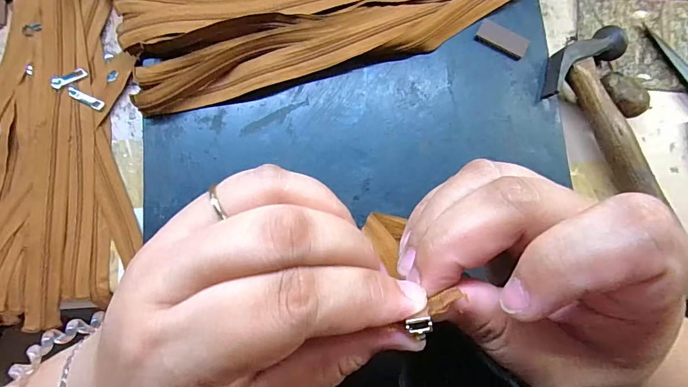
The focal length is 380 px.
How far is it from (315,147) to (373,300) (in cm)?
26.9

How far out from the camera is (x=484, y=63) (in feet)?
1.256

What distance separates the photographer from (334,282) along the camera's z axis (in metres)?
0.110

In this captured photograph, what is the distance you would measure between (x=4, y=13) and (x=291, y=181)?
481 mm

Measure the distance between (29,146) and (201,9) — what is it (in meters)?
0.223

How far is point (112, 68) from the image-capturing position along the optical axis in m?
0.385

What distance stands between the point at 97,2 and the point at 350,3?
272mm

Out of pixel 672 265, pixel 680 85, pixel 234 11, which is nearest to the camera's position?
pixel 672 265

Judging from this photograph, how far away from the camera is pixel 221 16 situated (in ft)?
1.167

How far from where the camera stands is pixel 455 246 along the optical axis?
12.8 centimetres

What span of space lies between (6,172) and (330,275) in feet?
1.407

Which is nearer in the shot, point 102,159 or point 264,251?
point 264,251

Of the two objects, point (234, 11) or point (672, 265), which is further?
point (234, 11)

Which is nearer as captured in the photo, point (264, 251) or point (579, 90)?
point (264, 251)

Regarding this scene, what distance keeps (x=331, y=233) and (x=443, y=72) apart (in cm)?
31.5

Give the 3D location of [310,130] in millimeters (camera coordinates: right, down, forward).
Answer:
(-34, -62, 371)

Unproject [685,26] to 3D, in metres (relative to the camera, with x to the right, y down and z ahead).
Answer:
(0.350, -0.172, 0.410)

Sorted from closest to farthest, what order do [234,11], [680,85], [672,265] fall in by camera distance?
[672,265]
[234,11]
[680,85]

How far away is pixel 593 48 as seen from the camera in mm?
371

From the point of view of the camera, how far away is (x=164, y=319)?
103 mm

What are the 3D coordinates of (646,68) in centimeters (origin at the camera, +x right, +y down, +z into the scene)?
(30.7, -12.8, 40.6)

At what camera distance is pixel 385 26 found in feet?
1.195

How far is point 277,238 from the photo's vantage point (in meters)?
0.104
